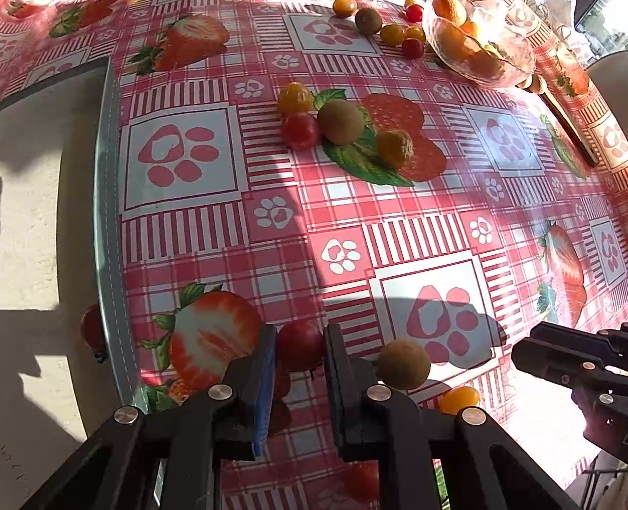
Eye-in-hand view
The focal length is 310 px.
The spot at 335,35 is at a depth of 0.218 metres.
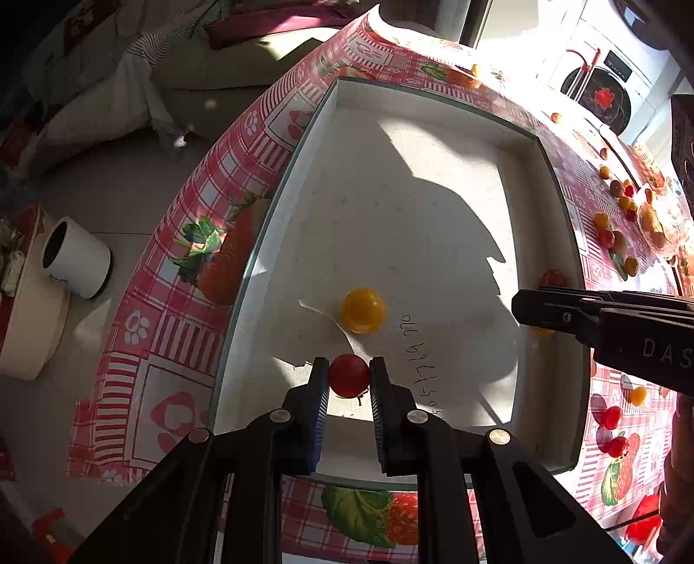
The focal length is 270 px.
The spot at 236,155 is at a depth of 0.151 metres.
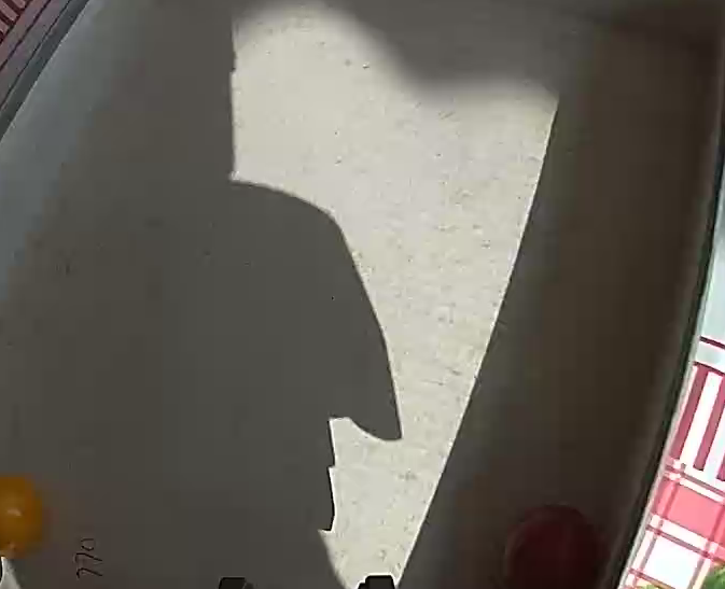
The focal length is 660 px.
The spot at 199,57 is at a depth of 0.222 metres.
